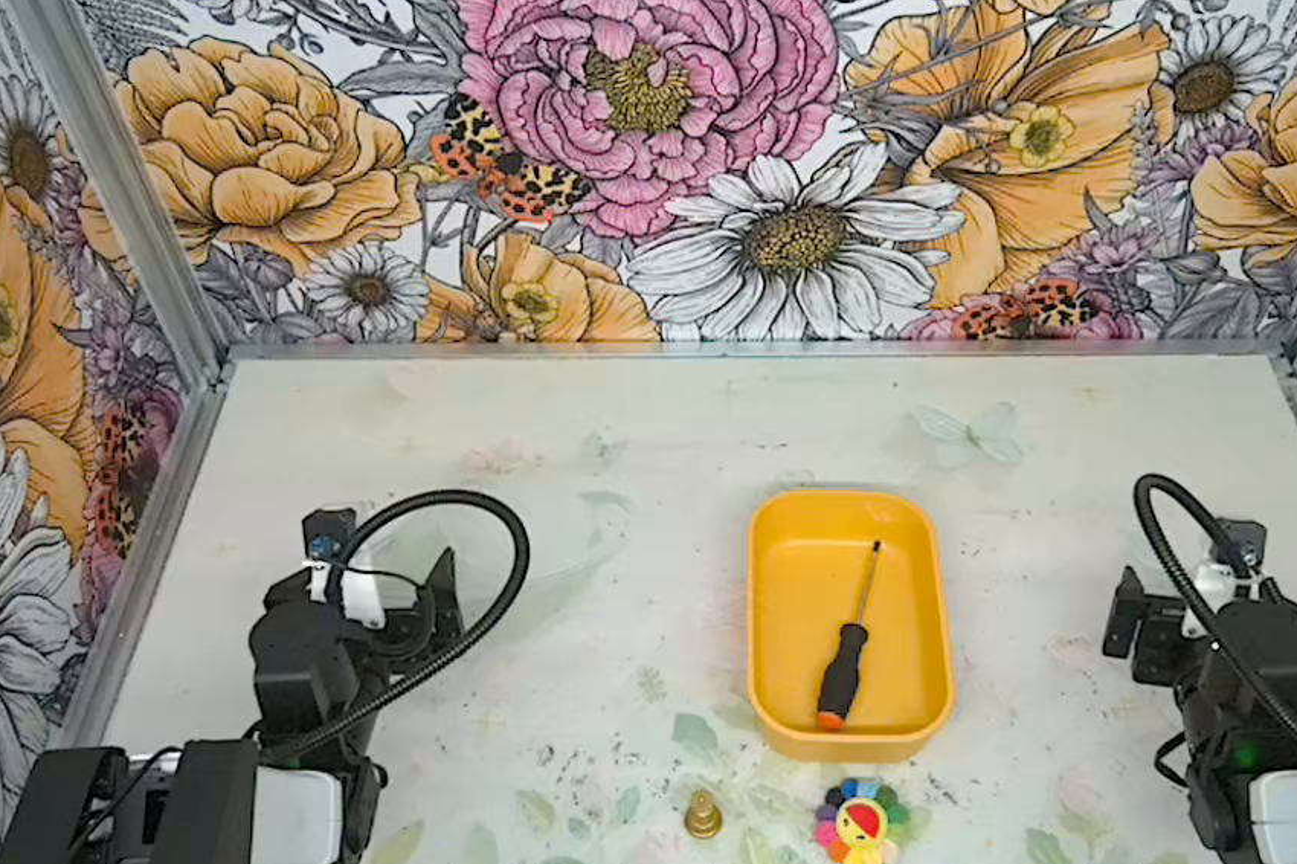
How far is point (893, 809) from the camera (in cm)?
90.2
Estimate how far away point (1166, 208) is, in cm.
114.7
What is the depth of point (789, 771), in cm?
93.6
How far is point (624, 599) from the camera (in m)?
1.043
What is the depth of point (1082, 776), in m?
0.943
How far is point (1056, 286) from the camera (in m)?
1.225
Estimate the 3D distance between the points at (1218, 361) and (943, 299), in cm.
30.6
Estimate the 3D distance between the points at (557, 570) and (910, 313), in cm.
47.9
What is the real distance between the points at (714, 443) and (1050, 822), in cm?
47.1
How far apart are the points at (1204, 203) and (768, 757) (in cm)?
68.8
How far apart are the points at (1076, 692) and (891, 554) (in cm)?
19.9
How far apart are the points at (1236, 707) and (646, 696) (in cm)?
46.0
